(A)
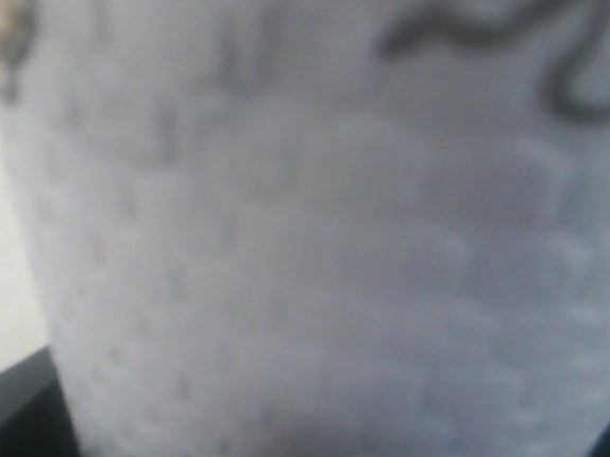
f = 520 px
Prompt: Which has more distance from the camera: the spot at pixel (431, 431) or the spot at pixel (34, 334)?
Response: The spot at pixel (34, 334)

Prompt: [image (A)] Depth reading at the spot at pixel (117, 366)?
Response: 65 millimetres

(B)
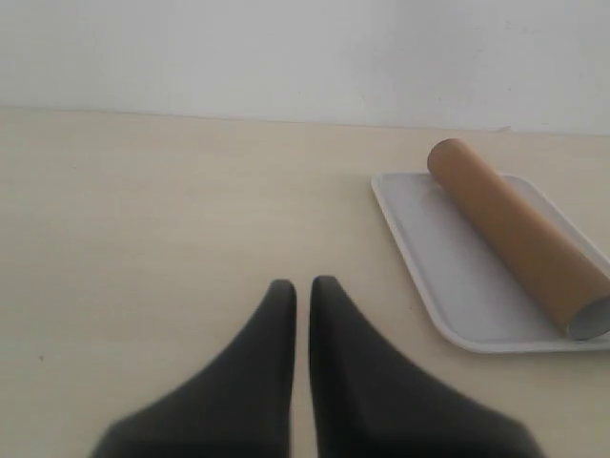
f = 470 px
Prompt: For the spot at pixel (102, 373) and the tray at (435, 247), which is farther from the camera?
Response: The tray at (435, 247)

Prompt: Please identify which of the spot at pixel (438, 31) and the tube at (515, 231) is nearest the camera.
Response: The tube at (515, 231)

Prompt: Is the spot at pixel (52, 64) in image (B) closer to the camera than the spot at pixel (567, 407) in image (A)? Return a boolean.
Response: False

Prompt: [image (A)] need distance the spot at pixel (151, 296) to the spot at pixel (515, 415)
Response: 45 millimetres

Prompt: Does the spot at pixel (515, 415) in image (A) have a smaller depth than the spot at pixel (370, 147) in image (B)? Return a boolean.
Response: True

